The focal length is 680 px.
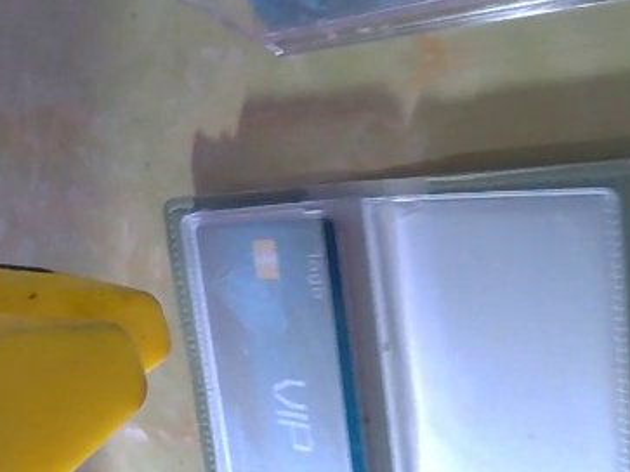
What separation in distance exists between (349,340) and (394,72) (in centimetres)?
6.7

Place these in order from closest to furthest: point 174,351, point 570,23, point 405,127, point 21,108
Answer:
1. point 570,23
2. point 405,127
3. point 174,351
4. point 21,108

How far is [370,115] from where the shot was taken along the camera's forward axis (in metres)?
0.168

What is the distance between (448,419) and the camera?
0.154 m

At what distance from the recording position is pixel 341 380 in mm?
174

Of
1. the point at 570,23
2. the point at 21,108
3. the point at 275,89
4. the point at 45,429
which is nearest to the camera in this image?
the point at 45,429

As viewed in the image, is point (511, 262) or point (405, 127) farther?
point (405, 127)

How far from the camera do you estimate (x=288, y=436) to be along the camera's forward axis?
0.191 meters

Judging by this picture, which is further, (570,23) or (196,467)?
(196,467)

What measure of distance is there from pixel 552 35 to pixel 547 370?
2.69 inches

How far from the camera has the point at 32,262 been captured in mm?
310

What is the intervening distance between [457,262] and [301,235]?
0.151 ft

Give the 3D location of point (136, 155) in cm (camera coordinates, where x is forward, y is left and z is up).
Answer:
(24.1, 6.0, 2.7)

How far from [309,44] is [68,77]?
0.403ft

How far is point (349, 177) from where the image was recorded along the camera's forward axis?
0.575ft

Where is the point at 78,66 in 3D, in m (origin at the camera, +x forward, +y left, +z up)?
(0.257, 0.083, 0.060)

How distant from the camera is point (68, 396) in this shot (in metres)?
0.107

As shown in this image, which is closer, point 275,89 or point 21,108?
point 275,89

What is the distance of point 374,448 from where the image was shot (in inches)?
6.75

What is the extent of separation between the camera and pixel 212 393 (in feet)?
0.707

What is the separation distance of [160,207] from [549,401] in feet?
0.488

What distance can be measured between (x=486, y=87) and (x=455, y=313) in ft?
0.164

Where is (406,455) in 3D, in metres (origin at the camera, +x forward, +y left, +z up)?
(0.164, -0.023, -0.055)
